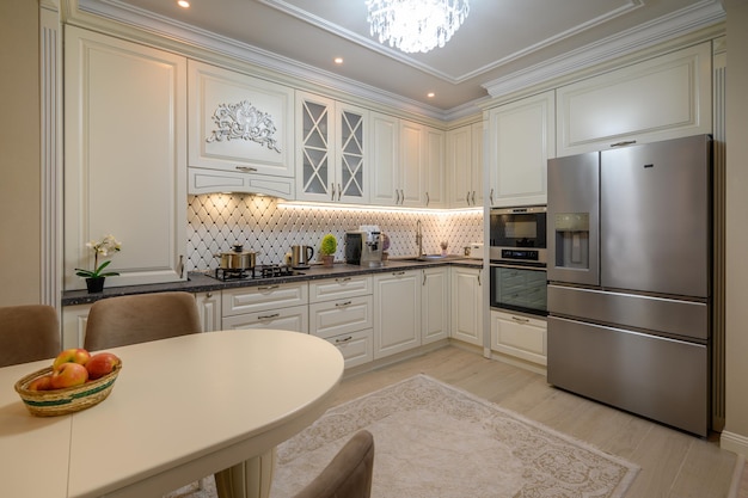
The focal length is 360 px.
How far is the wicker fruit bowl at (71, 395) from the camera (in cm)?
82.6
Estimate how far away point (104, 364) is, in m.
0.897
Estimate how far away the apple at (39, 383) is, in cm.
83.0
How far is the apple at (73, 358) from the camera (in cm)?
91.3
